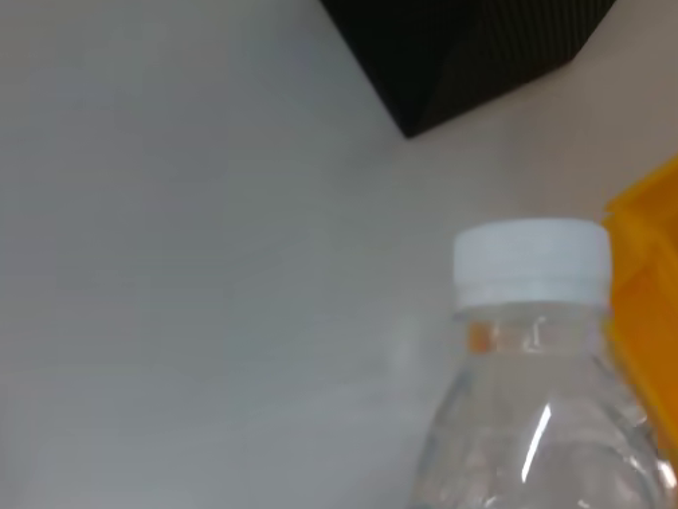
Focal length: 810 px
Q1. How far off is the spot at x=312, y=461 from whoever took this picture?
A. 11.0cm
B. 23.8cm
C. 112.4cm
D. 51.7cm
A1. B

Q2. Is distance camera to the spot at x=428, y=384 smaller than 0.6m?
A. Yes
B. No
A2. A

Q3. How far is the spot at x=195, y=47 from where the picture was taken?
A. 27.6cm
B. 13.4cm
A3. A

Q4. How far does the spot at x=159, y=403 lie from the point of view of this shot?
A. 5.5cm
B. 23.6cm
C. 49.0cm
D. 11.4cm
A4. B

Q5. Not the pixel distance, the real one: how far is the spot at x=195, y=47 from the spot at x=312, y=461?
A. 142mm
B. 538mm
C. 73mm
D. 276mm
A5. A

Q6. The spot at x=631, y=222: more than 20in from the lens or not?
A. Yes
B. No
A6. B

